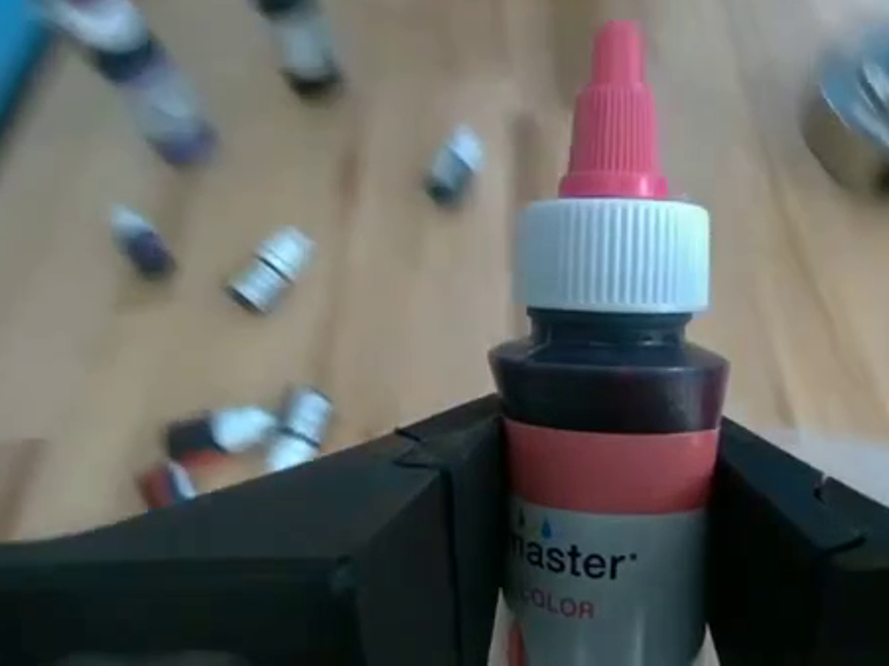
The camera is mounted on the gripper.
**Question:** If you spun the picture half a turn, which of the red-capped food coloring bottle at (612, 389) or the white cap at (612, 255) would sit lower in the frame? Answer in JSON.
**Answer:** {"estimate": "the white cap"}

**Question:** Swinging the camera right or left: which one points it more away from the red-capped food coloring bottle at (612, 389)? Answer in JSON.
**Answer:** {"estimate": "left"}

